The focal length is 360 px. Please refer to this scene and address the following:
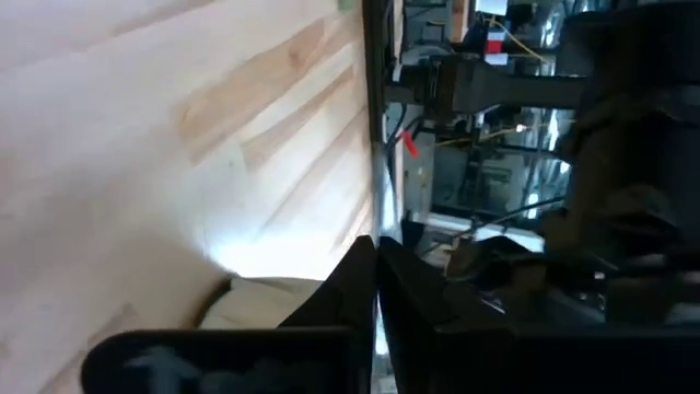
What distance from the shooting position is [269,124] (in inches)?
12.18

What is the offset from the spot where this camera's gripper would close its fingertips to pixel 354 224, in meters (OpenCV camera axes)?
(-0.001, 0.029, 0.459)

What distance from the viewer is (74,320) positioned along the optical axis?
0.182 m

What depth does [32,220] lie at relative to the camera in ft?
0.516

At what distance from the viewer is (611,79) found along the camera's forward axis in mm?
158

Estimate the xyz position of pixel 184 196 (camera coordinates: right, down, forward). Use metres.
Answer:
(-0.109, 0.001, 0.235)

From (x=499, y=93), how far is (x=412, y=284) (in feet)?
1.445

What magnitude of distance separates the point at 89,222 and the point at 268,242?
17.3 centimetres

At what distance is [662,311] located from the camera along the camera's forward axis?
10.2cm

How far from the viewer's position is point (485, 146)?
14.931ft

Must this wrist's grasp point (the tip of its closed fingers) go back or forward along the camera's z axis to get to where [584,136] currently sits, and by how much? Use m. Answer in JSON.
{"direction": "forward", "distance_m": 0.047}

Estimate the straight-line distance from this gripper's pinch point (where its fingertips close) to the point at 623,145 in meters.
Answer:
0.106

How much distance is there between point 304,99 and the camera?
1.171ft

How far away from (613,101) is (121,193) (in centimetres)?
24.4

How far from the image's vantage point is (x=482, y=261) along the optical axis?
183 millimetres

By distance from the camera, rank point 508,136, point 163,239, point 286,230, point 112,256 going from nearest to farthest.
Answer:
1. point 112,256
2. point 163,239
3. point 286,230
4. point 508,136

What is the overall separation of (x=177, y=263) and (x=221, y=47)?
0.150 meters

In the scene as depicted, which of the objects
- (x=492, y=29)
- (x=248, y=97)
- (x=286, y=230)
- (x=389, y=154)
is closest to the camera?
(x=248, y=97)

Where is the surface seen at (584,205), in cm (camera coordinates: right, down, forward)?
(9.2, 0.4, 13.7)

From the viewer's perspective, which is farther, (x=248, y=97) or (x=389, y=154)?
(x=389, y=154)

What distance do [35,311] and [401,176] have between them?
2.215 ft

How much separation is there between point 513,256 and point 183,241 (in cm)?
20.4

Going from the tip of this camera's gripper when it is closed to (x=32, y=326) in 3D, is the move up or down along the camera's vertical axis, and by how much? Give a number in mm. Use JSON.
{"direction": "down", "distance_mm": 43}

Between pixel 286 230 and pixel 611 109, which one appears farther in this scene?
pixel 286 230

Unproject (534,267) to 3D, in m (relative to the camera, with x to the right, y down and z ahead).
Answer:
(0.083, 0.033, 0.159)

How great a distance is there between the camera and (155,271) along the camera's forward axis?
22.4 centimetres

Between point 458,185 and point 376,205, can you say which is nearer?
point 376,205
